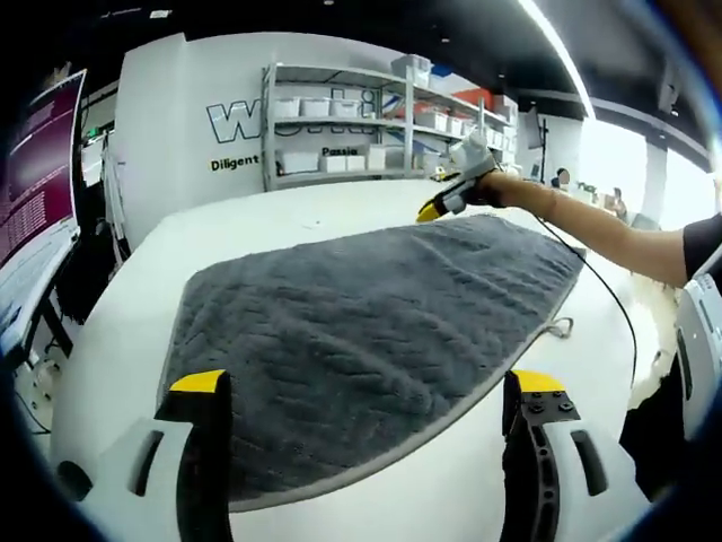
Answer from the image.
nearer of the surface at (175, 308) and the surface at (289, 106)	the surface at (175, 308)
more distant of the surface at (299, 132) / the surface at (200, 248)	the surface at (299, 132)
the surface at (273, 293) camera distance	0.255m
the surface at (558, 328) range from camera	0.198m
